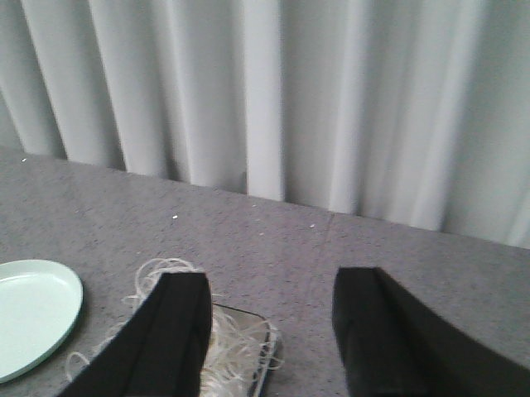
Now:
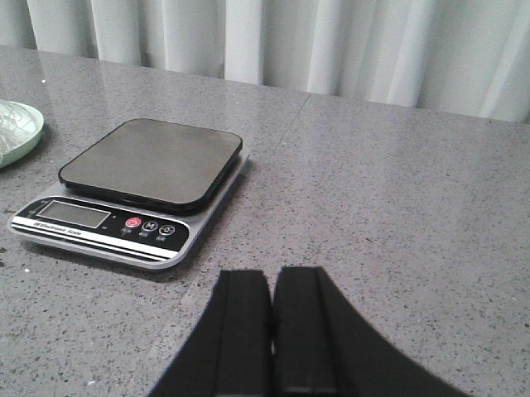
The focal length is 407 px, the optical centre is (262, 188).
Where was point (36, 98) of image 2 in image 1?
[71, 239]
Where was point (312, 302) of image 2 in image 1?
on the gripper
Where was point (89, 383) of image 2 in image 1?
out of view
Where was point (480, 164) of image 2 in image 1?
[510, 327]
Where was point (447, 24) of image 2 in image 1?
[472, 156]
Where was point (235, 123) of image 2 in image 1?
[261, 268]
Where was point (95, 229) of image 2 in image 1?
out of view
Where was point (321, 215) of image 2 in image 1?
out of view
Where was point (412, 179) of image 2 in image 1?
hidden
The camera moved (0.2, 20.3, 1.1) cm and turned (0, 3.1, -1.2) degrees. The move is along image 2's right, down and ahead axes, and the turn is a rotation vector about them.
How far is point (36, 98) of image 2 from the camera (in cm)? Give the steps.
In image 1: (71, 239)
Lens distortion: small
Without the rotation = (71, 239) rotated by (0, -3.1, 1.2) degrees = (42, 236)
Shift in y = 236 - 98 = 138 px
Pixels from centre = 236 - 188 = 48 px
Depth = (focal length * move down - pixels from centre * move ahead) / shift = (407 * 20.3 - 48 * 1.1) / 138 = (8262.1 - 52.8) / 138 = 8209.3 / 138 = 59.5 cm
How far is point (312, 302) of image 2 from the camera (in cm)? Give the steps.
In image 1: it moves with the camera, so can't triangulate
Depth by eye ~ 9.5 cm
